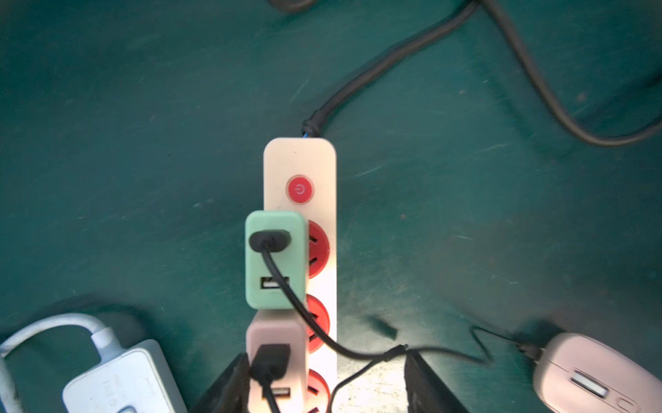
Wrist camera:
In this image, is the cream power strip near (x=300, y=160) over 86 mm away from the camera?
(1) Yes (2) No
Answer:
1
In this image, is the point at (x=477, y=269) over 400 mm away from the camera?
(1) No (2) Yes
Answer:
1
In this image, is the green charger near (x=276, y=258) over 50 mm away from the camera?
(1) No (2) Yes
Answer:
2
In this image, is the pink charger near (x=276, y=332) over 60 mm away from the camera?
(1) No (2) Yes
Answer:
2
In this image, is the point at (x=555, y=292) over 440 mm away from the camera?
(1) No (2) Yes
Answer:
1
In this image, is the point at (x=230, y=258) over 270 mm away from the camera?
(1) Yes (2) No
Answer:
2
